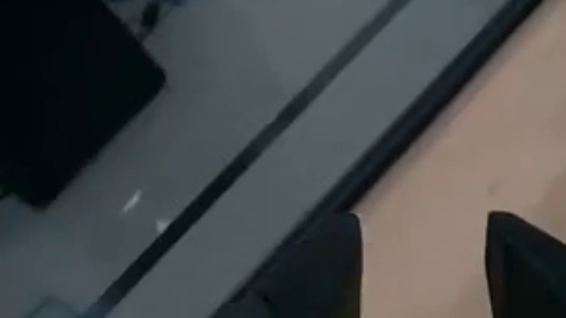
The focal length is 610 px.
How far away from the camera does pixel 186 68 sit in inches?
89.50

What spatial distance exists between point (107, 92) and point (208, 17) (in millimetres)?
529

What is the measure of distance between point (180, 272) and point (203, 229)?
5.18 inches

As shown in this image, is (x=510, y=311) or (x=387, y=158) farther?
(x=387, y=158)

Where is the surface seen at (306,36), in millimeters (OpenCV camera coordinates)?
(84, -418, 2065)

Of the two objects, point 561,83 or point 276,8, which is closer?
point 561,83

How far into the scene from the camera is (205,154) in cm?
191.8

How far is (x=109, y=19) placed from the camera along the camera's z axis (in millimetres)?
2057

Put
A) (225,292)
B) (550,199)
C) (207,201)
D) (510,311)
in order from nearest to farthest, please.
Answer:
(510,311) → (550,199) → (225,292) → (207,201)

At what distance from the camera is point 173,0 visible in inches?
102.77

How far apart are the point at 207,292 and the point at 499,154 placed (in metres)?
1.22

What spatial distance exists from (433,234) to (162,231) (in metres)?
1.41

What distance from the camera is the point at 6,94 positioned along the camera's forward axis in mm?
1938

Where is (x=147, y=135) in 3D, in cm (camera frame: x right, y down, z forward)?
(-44.5, -8.1, 212.0)

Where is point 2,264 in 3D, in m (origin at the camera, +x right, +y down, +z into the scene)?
(-0.860, 0.327, 2.040)

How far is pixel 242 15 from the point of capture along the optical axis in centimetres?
232.6

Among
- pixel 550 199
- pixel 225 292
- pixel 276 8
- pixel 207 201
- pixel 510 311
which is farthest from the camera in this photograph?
pixel 276 8

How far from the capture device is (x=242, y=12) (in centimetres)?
234.6

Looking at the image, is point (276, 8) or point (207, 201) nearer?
point (207, 201)

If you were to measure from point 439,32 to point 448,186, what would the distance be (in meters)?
1.38

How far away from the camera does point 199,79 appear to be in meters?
2.19

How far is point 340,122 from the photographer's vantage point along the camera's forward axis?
1.73 meters

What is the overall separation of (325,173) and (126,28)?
90.9 centimetres
